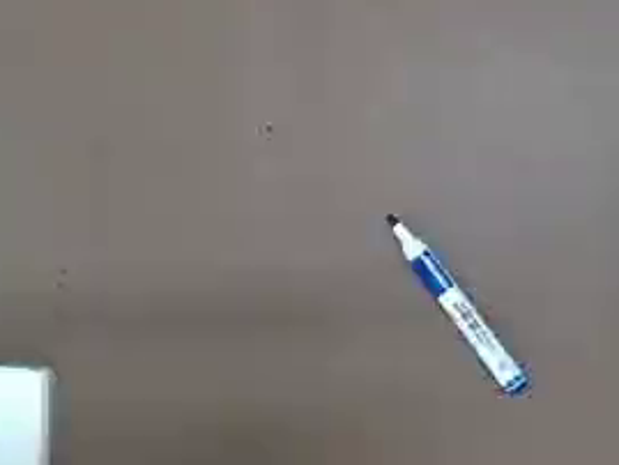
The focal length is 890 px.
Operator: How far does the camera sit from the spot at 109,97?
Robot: 56.6 cm
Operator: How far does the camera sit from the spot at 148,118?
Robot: 56.5 cm
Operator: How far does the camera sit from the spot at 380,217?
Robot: 55.5 cm
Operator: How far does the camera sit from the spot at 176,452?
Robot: 57.1 cm
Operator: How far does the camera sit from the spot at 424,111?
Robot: 55.1 cm
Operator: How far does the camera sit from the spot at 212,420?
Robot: 56.8 cm
